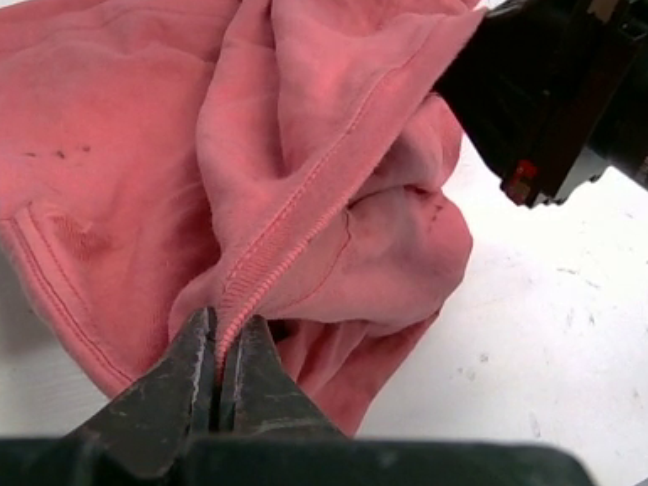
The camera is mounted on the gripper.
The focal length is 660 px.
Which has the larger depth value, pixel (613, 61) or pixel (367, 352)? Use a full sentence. Out of pixel (613, 61) and pixel (367, 352), the one further from the camera is pixel (367, 352).
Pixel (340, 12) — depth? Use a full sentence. Seen from the camera, pixel (340, 12) lies at a depth of 14.7 inches.
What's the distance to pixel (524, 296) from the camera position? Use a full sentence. The distance between the camera and pixel (524, 296) comes out to 17.7 inches.
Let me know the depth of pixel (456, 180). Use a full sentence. In camera coordinates, pixel (456, 180) has a depth of 18.0 inches.
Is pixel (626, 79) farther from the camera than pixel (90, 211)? no
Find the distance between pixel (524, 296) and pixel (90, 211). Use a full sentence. Between pixel (524, 296) and pixel (90, 211), the distance is 11.5 inches.
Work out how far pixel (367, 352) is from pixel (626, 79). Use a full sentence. Between pixel (367, 352) and pixel (626, 79), the distance is 7.3 inches.
